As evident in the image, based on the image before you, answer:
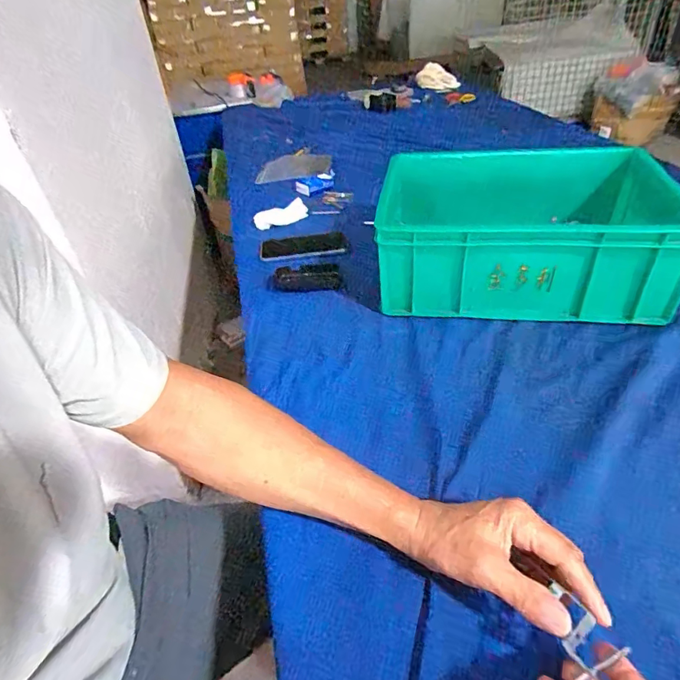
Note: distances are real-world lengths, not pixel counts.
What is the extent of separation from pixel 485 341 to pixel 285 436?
14.66 inches

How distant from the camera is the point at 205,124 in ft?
6.357

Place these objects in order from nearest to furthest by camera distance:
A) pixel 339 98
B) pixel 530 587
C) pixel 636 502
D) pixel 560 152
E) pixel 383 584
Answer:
1. pixel 530 587
2. pixel 383 584
3. pixel 636 502
4. pixel 560 152
5. pixel 339 98

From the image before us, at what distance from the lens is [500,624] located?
0.361m

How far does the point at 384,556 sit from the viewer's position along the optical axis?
41.4 cm

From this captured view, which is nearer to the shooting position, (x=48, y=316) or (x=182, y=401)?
(x=48, y=316)

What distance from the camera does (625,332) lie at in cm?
61.1

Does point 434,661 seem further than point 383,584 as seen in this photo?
No

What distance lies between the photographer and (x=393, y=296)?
68.6cm

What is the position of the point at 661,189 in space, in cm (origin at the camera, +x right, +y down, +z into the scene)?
(52.1, -24.4, 75.0)

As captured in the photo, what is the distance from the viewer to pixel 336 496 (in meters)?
0.386

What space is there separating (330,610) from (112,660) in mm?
177

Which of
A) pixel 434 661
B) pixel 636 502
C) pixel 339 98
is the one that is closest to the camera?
pixel 434 661

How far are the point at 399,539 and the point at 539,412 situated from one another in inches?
12.41

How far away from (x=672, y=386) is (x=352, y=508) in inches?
16.90

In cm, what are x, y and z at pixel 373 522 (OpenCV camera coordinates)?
(2.7, 15.0, 37.9)

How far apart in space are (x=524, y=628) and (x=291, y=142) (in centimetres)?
167.8

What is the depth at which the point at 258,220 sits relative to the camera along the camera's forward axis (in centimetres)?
99.3

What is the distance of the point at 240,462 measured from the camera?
38.9cm

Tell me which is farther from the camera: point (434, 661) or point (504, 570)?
point (434, 661)

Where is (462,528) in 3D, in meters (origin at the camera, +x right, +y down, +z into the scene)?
(0.094, 0.144, 0.353)

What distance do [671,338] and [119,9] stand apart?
5.164ft

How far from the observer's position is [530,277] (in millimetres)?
619
